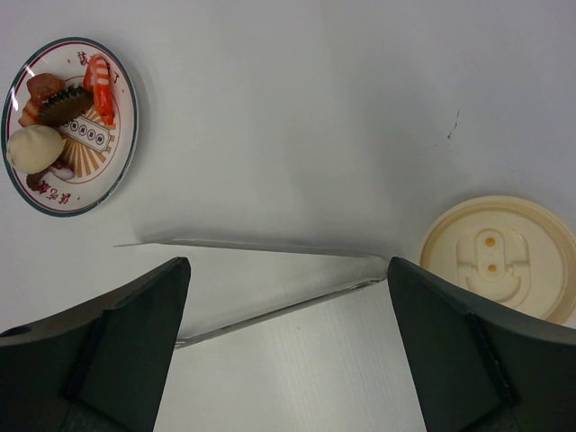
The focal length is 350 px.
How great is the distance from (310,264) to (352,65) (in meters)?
0.184

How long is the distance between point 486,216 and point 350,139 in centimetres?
12.9

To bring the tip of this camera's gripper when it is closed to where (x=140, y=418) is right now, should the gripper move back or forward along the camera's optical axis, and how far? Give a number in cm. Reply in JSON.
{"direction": "back", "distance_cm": 4.6}

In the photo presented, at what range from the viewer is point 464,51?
0.288 m

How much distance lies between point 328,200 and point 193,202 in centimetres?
14.2

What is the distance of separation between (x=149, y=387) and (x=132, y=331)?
25 millimetres

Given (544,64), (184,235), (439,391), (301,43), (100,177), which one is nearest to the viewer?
(439,391)

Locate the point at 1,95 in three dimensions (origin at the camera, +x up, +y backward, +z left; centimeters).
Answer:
(15.9, -44.6, 37.1)

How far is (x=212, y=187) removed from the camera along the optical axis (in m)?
0.357

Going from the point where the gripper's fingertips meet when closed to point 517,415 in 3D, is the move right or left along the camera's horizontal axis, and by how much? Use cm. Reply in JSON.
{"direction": "right", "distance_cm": 4.6}

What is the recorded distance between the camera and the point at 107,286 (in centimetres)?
39.6

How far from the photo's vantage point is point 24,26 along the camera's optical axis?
1.426 feet

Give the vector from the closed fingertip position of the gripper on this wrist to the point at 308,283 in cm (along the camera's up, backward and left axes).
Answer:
(-3.9, -17.7, -1.7)

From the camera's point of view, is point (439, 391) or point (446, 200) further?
point (446, 200)

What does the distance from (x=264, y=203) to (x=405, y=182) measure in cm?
13.1

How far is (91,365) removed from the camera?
7.8 cm

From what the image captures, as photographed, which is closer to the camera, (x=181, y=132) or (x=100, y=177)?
(x=181, y=132)

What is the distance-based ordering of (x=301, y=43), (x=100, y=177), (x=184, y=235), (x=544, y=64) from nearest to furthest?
(x=544, y=64) → (x=301, y=43) → (x=184, y=235) → (x=100, y=177)

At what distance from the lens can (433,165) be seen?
29.5cm

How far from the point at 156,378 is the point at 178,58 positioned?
13.62 inches

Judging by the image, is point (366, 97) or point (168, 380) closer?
point (366, 97)

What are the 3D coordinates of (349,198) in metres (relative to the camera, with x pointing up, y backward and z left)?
(0.019, -0.316, -0.052)

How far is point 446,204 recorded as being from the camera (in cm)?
29.2

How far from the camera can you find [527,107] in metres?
0.275

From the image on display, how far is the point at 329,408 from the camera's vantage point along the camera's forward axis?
0.320m

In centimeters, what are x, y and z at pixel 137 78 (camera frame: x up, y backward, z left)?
(15.5, -38.4, 17.0)

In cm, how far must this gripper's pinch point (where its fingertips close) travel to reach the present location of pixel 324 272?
17.8
